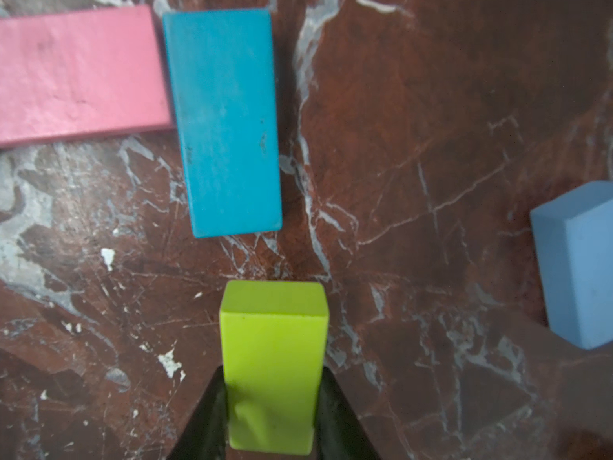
will need to grip the teal block near [225, 120], how wide is it
Tell me briefly.

Looks like 30 mm.

At what distance from the camera does the lime green block near [272, 355] appear? Answer in a sentence.

It's roughly 77 mm from the lens.

